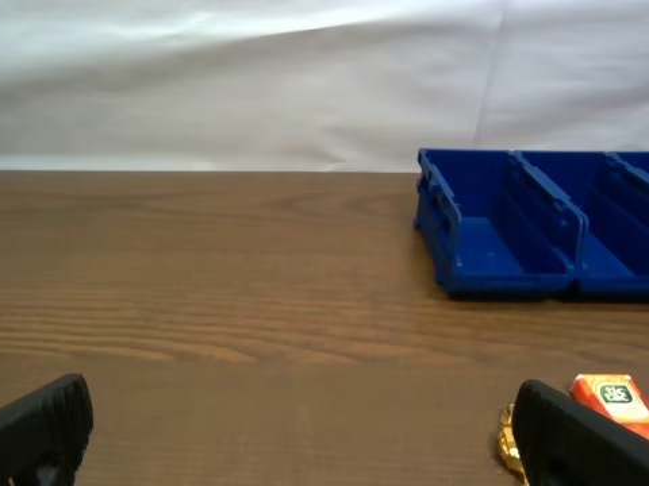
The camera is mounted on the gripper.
- Is there more horizontal room between the orange box located at (610, 396) and the left edge of the photo than between it and the right edge? Return JSON.
- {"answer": "yes"}
- Would the horizontal pixel coordinate of the centre be smaller than that of the orange box located at (610, 396)? Return JSON.
- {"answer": "yes"}
- If this photo were cut into a left photo and a right photo, which one, left or right, would the blue three-compartment tray located at (544, 223) mostly be missing from? Return JSON.
- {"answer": "left"}
- One statement says the blue three-compartment tray located at (544, 223) is right of the image centre; another says it is left. Which should be accepted, the first or the second? Return JSON.
- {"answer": "the first"}
